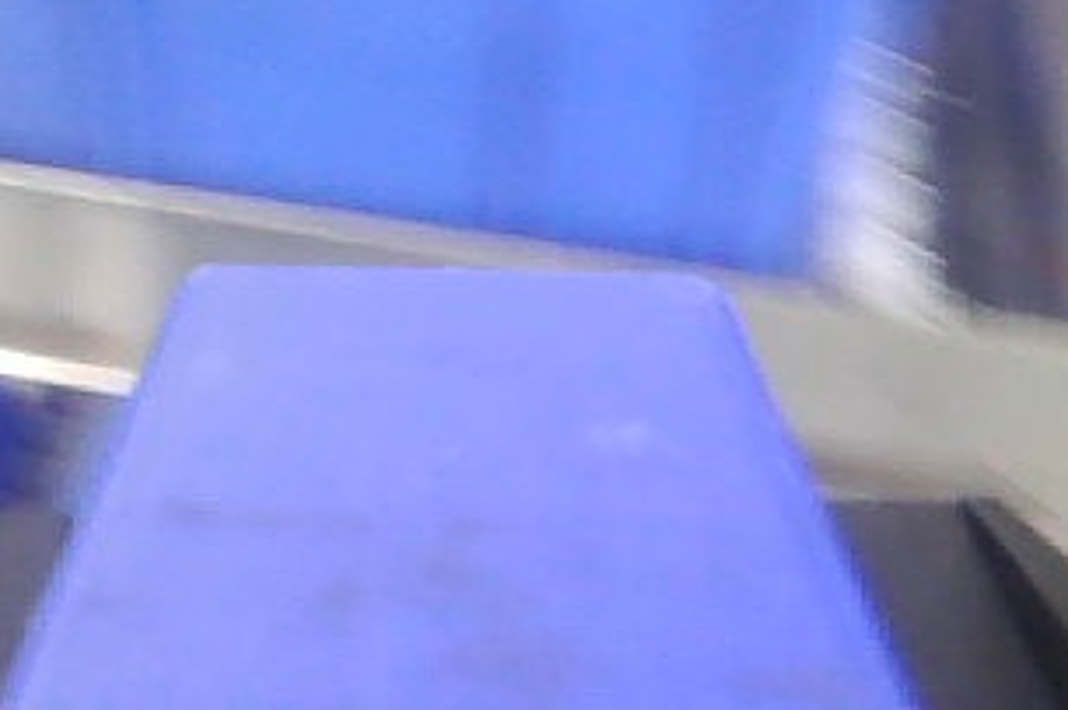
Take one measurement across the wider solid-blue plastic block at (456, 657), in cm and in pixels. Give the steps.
True span ≈ 4.0 cm
Edge pixels: (19, 657), (894, 657)
Apparent span = 894 - 19 = 875 px
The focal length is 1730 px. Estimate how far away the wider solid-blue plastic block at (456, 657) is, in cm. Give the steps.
Distance from the camera = focal length · true span / apparent span = 1730 · 4.0 / 875 = 7.9 cm
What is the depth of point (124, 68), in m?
0.532
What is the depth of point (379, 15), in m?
0.506
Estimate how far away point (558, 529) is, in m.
0.088
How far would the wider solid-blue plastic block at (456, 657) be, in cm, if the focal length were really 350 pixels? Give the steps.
Distance from the camera = focal length · true span / apparent span = 350 · 4.0 / 875 = 1.6 cm
